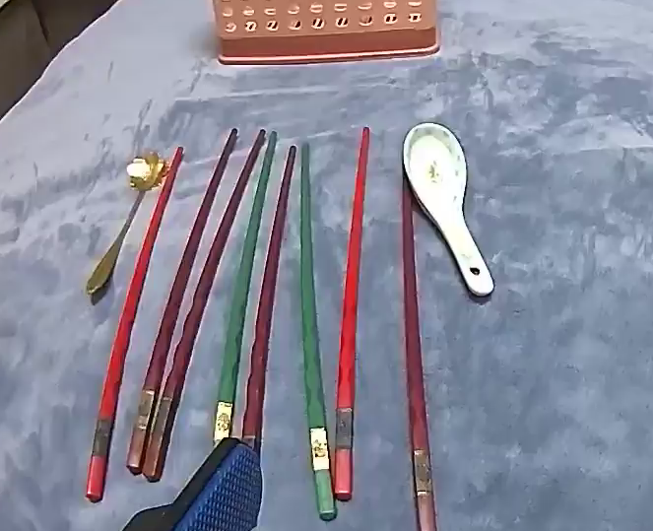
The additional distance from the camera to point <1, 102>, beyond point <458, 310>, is 48 centimeters.
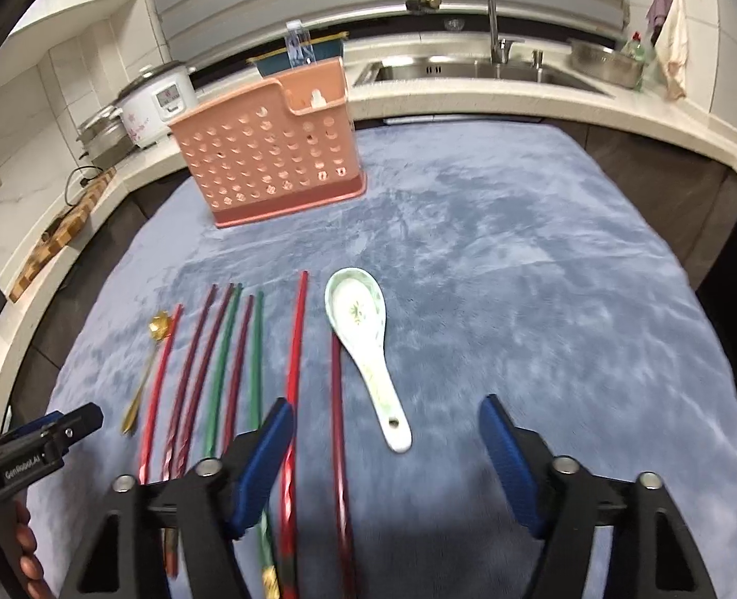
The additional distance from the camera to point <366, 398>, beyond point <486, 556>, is 7 centimeters.
